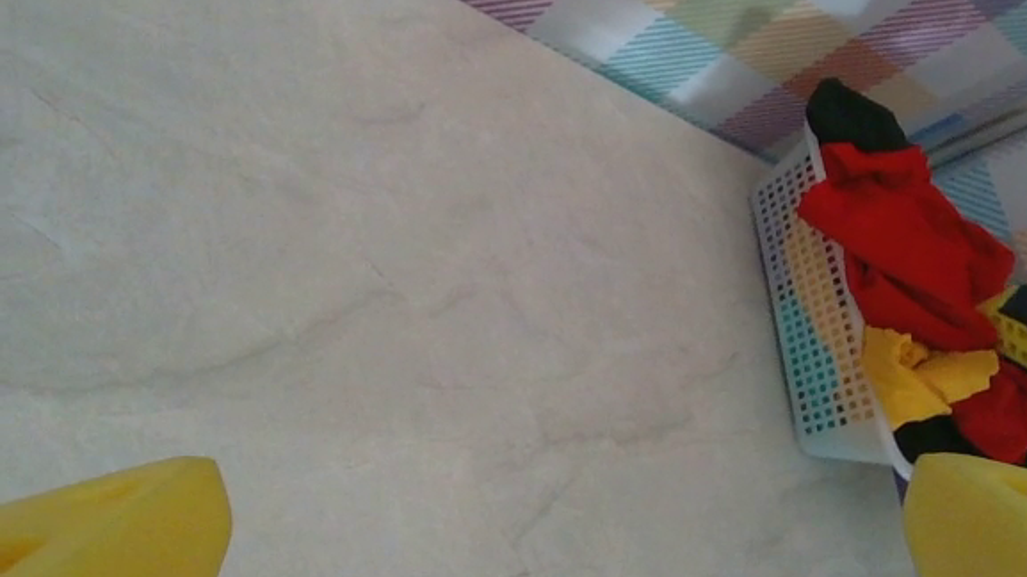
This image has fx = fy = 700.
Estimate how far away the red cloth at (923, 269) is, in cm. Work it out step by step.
Real span ≈ 20.9 cm
Edge pixels: (822, 156), (992, 346)
Span in pixels = √((992 - 822)² + (346 - 156)²) = 255 px
Depth = focal length × real span / span in pixels = 700 × 20.9 / 255 = 57.4 cm
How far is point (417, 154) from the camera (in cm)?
47.9
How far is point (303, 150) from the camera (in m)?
0.42
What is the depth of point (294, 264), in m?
0.39
